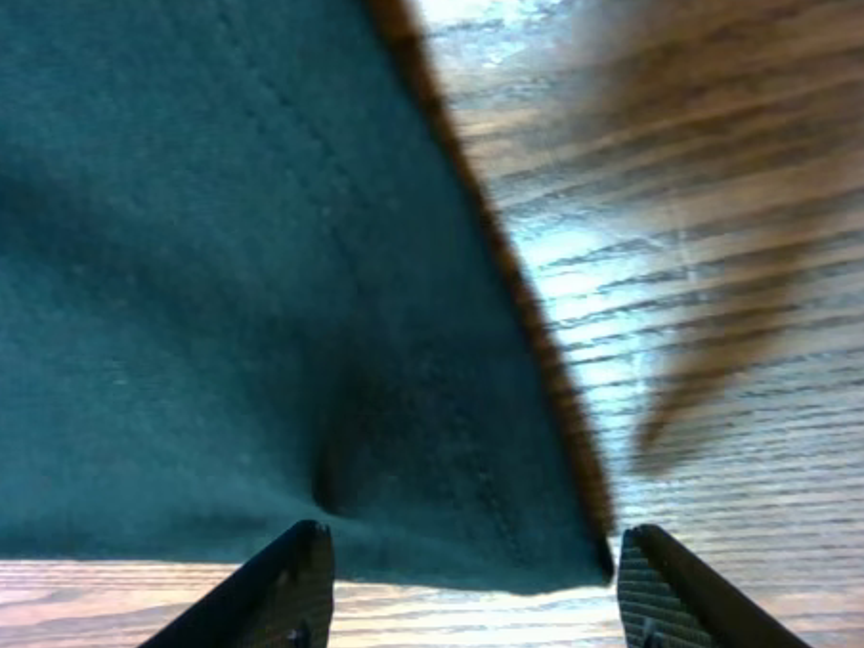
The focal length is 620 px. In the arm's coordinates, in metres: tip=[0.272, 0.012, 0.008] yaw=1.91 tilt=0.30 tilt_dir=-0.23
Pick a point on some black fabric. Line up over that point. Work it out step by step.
Black fabric: at (201, 350)
Where the gripper would land: (488, 475)
Gap right in the image ~ -0.048 m
Gap up in the image ~ 0.020 m
Image right, in the arm's axes = (cos(yaw), sin(yaw)) = (cos(1.91), sin(1.91)) = (-0.333, 0.943)
Image up, in the arm's axes = (-sin(yaw), cos(yaw)) = (-0.943, -0.333)
Move = gap right * image right + gap up * image up = -0.048 * (-0.333, 0.943) + 0.020 * (-0.943, -0.333) = (-0.003, -0.052) m
New position = tip + move = (0.272, 0.012) + (-0.003, -0.052) = (0.269, -0.040) m
Length of the move = sqrt((-0.003)**2 + (-0.052)**2) = 0.052 m
Already lined up (within 0.02 m)? 0.052 >= 0.02, so no
